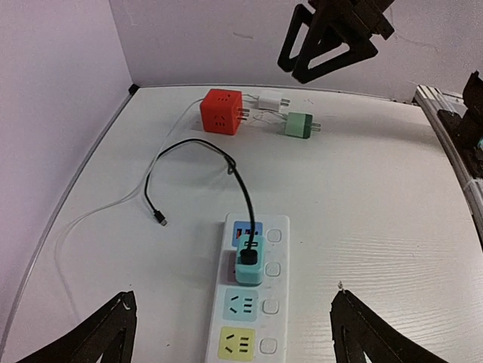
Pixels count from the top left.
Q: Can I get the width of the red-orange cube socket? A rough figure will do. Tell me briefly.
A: 7 cm or so.
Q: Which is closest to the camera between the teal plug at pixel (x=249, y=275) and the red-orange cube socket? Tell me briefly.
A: Pretty sure it's the teal plug.
